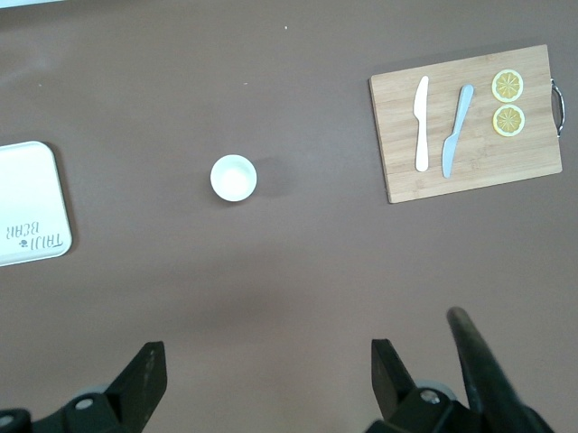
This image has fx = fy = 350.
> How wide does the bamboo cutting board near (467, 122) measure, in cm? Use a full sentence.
For the bamboo cutting board near (467, 122), the width is 32.7 cm.
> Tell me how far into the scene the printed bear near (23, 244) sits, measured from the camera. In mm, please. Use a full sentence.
In this image, the depth of the printed bear near (23, 244) is roughly 663 mm.
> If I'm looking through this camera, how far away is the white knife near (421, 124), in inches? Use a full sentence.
The camera is separated from the white knife near (421, 124) by 25.0 in.
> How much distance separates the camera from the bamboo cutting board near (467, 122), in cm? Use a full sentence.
The bamboo cutting board near (467, 122) lies at roughly 63.8 cm from the camera.
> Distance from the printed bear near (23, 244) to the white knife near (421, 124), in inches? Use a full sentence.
The distance separating the white knife near (421, 124) and the printed bear near (23, 244) is roughly 30.8 in.
